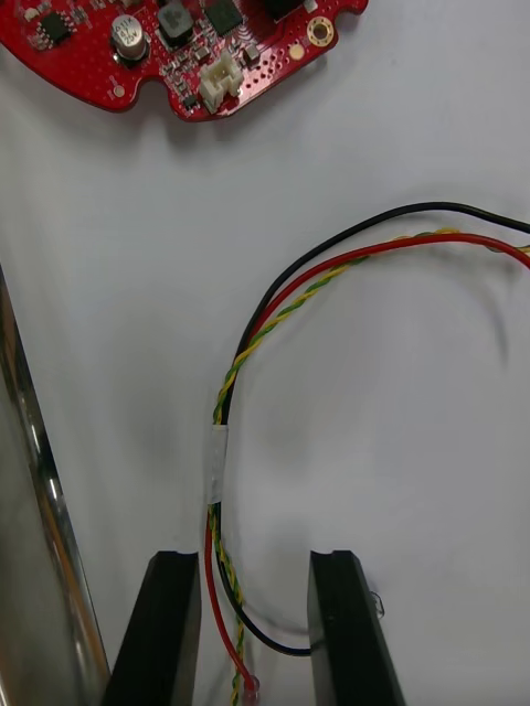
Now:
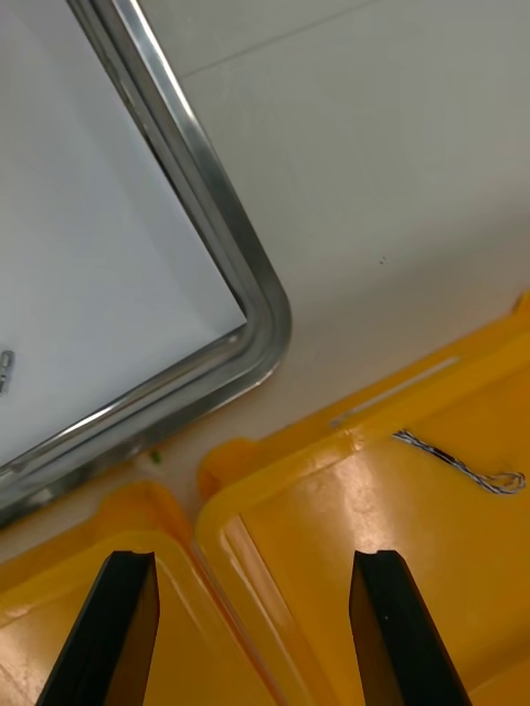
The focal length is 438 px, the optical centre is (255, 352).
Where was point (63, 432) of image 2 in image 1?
out of view
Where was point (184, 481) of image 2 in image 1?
out of view
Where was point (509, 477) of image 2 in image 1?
out of view
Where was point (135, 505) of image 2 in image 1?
out of view
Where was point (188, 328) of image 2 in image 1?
out of view
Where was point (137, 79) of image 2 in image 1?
out of view
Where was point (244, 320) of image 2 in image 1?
out of view
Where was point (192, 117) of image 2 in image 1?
out of view
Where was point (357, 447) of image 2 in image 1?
out of view
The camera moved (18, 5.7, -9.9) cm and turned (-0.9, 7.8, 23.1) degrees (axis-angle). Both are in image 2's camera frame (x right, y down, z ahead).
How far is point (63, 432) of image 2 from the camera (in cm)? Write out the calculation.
In image 1: out of view, so can't triangulate
Depth ≈ 25.4 cm
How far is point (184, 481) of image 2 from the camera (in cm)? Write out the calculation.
In image 1: out of view, so can't triangulate
Depth ≈ 28.1 cm
